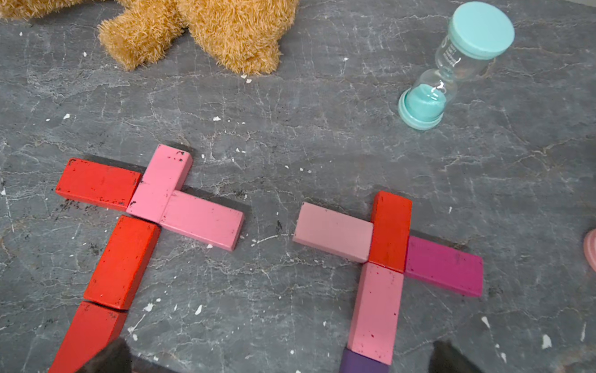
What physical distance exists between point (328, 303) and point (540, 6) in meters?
0.42

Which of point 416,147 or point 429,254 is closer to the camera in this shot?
point 429,254

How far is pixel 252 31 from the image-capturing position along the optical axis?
0.855 feet

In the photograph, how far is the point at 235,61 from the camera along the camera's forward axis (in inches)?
11.27

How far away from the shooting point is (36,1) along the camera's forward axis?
0.27 meters

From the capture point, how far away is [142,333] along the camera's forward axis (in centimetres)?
21.6

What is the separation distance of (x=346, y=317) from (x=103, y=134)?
25.7cm

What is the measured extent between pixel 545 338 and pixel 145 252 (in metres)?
0.32

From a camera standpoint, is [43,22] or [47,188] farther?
[43,22]

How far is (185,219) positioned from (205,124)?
0.299ft

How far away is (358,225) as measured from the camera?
0.806 ft

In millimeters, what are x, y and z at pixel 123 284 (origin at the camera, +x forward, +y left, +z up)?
(212, 127, -66)

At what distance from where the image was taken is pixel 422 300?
0.24 metres

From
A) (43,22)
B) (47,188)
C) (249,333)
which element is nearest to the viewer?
(249,333)

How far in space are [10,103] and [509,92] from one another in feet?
1.62

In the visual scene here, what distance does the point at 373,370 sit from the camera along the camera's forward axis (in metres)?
0.21

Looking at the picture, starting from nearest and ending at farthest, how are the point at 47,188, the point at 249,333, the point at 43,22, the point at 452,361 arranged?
the point at 452,361 < the point at 249,333 < the point at 47,188 < the point at 43,22

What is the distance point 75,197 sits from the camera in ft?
0.77

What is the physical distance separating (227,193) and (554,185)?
1.000 feet

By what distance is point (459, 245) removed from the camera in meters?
0.26

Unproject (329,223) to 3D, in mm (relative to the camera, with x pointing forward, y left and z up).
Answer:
(244, -24, -28)

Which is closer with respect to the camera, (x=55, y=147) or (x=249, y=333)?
(x=249, y=333)

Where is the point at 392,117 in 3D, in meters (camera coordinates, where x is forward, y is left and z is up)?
(0.303, -0.093, 0.064)
